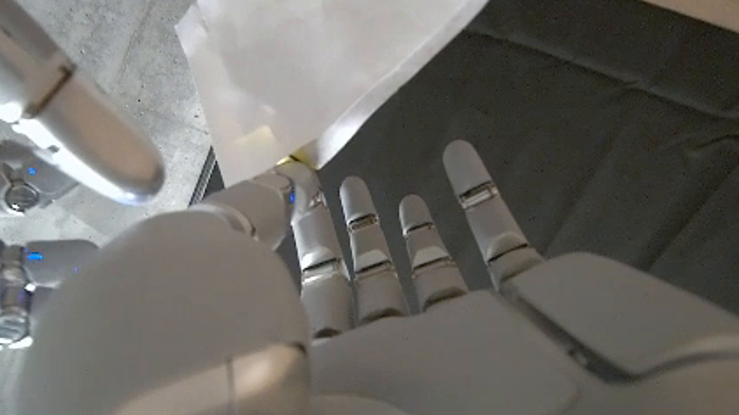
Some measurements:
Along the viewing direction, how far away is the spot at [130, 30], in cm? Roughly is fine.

approximately 69 cm

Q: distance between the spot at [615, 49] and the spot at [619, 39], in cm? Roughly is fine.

approximately 1 cm

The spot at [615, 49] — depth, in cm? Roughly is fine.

approximately 51 cm

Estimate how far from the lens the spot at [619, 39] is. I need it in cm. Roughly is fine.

approximately 51 cm

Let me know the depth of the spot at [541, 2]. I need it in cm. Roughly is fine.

approximately 56 cm

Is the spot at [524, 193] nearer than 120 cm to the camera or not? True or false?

true

